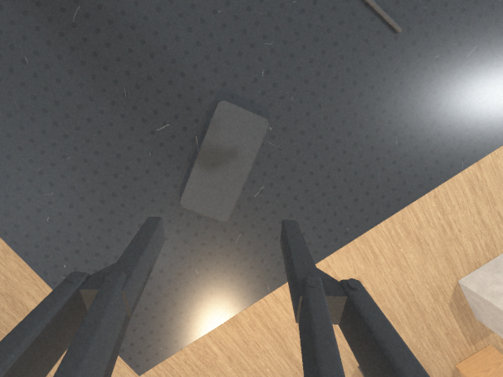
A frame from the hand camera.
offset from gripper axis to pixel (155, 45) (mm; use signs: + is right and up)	-100, 98
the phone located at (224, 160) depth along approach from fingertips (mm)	207
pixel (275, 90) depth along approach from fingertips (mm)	246
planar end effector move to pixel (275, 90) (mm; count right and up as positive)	54, 44
